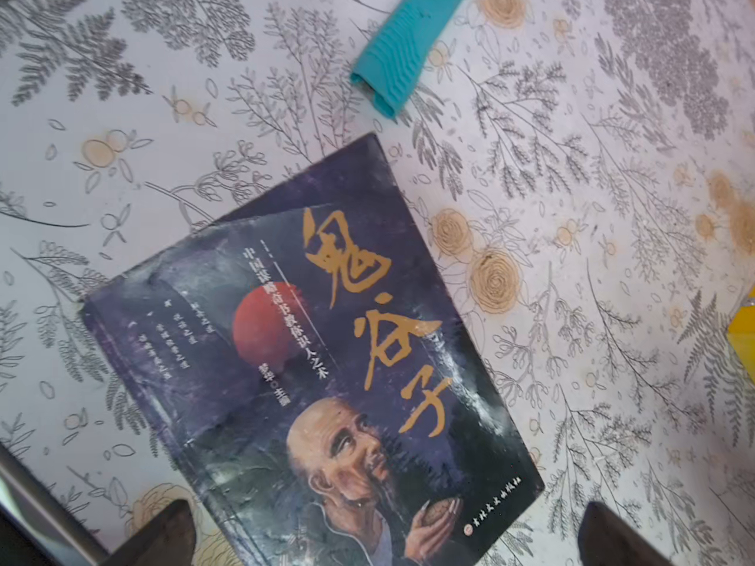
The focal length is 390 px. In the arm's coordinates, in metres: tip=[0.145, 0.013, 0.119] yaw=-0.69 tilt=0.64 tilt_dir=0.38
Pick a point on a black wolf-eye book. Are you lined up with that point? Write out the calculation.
Black wolf-eye book: at (284, 339)
Going straight down, the gripper lands at: (312, 429)
Error right in the picture ≈ -0.014 m
Error up in the picture ≈ 0.040 m
Picture right, in the arm's axes = (cos(yaw), sin(yaw)) = (cos(-0.69), sin(-0.69)) = (0.771, -0.637)
Picture up, in the arm's axes = (-sin(yaw), cos(yaw)) = (0.637, 0.771)
Move = error right * picture right + error up * picture up = -0.014 * (0.771, -0.637) + 0.040 * (0.637, 0.771) = (0.015, 0.040) m
New position = tip + move = (0.145, 0.013) + (0.015, 0.040) = (0.160, 0.053) m
Distance to move = sqrt(0.015^2 + 0.040^2) = 0.043 m
Lined up (within 0.02 m)? 0.043 >= 0.02, so no
